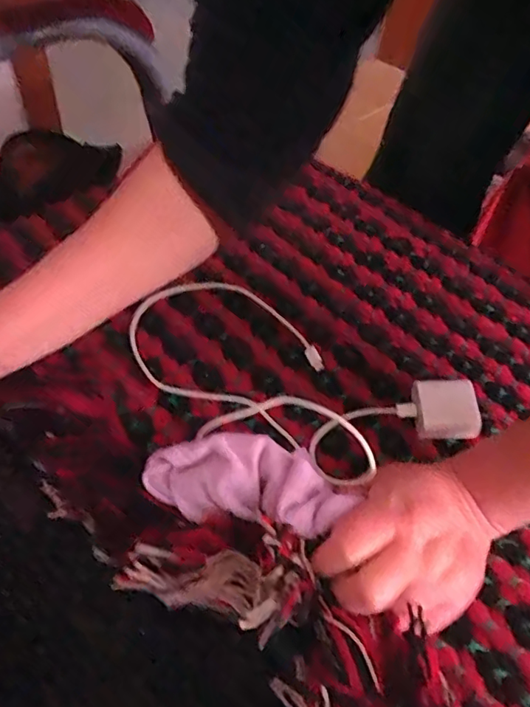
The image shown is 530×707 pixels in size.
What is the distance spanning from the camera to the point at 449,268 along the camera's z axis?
50.4cm

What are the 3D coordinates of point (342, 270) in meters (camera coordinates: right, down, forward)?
(0.075, -0.080, 0.506)

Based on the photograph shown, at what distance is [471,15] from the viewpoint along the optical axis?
1.481ft

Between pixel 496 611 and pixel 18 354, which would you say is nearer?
pixel 496 611

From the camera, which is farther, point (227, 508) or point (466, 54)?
point (466, 54)

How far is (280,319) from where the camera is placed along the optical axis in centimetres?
48.1

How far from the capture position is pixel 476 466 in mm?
335

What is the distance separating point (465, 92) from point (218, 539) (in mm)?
460

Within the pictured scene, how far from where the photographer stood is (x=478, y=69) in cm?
48.8

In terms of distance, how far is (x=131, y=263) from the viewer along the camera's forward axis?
0.38 meters

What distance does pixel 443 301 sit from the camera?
0.48 m

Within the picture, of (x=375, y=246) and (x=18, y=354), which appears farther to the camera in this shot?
(x=375, y=246)

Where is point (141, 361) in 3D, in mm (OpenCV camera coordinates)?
(-102, 6, 434)

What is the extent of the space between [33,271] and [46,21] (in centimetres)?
24.3

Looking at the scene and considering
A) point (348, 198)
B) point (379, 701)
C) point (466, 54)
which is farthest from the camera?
point (348, 198)

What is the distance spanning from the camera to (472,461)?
34.2cm

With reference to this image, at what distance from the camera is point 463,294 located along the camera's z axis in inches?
19.23

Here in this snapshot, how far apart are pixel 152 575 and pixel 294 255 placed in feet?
1.04

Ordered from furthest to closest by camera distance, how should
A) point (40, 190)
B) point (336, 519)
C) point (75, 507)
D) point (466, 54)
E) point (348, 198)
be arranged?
1. point (40, 190)
2. point (348, 198)
3. point (466, 54)
4. point (75, 507)
5. point (336, 519)

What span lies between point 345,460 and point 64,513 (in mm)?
205

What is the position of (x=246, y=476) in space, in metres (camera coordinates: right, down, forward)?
(-0.012, 0.079, 0.337)

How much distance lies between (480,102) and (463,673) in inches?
19.00

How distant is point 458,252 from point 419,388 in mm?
184
